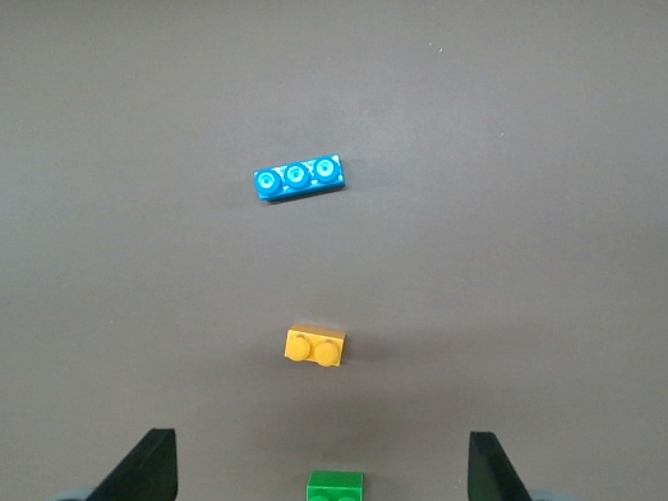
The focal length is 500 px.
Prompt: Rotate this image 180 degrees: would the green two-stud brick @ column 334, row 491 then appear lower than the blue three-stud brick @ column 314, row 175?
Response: no

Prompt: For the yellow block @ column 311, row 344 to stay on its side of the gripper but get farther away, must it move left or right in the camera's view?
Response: left

